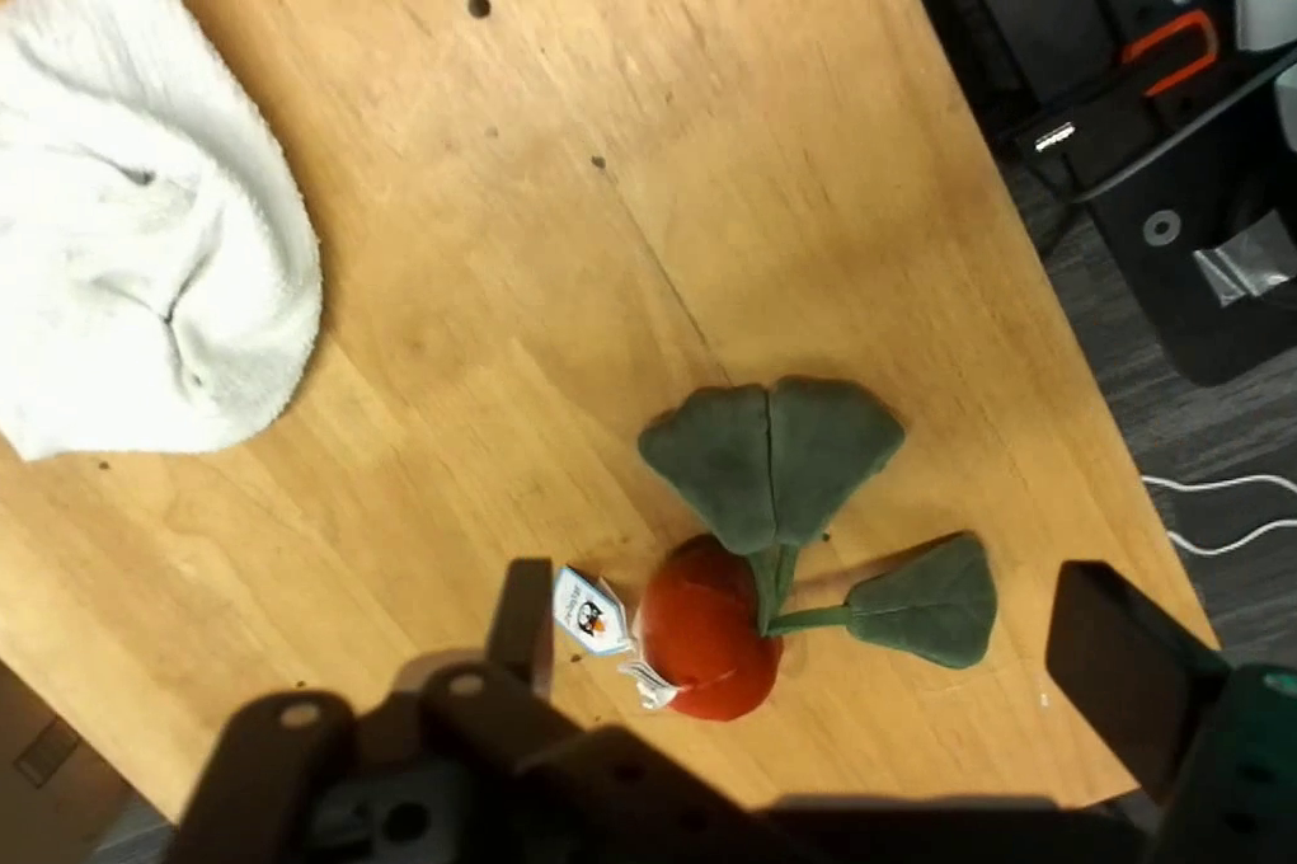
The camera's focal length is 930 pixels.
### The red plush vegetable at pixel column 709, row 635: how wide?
roughly 0.056 m

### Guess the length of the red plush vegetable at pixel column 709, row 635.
roughly 0.082 m

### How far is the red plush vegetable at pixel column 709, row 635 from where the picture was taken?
roughly 0.412 m

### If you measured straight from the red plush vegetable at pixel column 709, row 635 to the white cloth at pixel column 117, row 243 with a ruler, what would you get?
roughly 0.306 m

